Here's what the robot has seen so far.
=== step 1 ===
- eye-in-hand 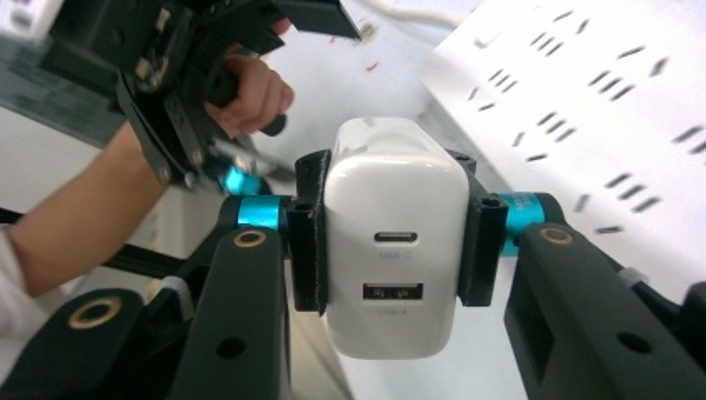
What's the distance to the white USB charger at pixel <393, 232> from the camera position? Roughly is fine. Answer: Around 9 centimetres.
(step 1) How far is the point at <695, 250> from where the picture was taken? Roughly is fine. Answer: 11 centimetres from the camera.
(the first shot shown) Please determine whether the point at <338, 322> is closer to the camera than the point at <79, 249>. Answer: yes
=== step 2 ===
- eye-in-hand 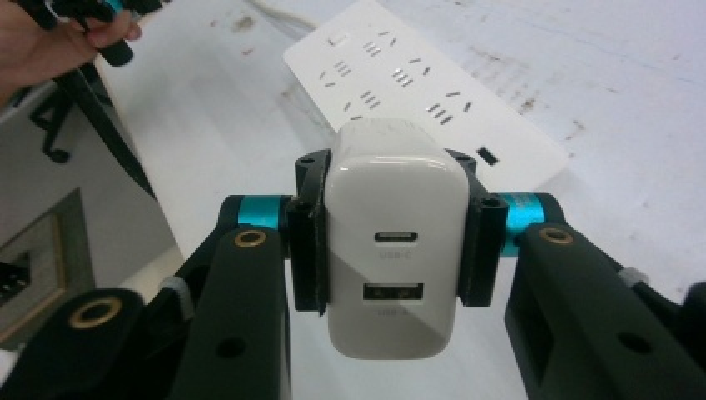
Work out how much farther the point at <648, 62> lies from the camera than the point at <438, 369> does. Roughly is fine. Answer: My estimate is 4 centimetres.
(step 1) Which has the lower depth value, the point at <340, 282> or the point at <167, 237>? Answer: Looks like the point at <340, 282>.
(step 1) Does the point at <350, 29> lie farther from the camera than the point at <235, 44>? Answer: no
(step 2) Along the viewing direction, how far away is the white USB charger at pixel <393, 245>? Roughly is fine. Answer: The depth is 9 centimetres.
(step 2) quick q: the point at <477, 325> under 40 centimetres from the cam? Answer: yes
